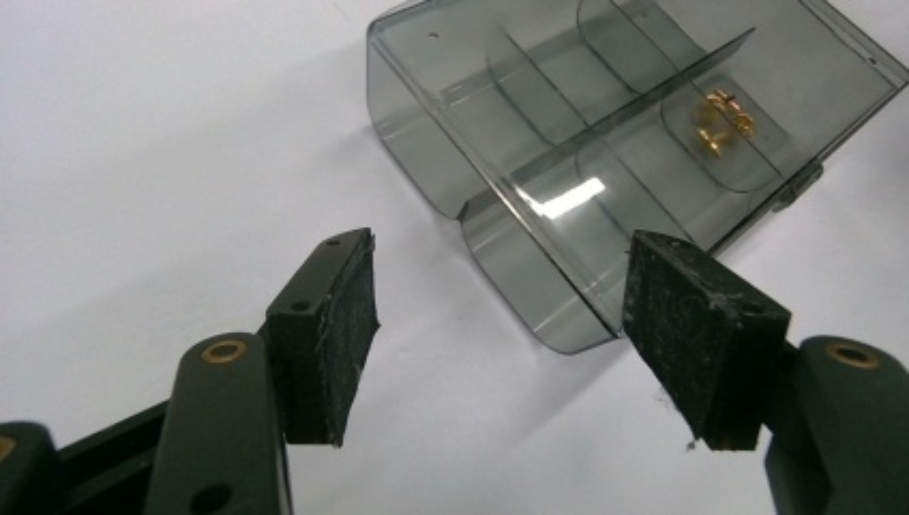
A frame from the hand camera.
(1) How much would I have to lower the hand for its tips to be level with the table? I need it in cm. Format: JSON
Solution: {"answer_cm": 5.9}
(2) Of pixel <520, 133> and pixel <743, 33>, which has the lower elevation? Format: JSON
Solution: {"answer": "pixel <520, 133>"}
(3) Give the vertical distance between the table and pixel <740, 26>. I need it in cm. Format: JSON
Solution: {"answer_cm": 2.4}
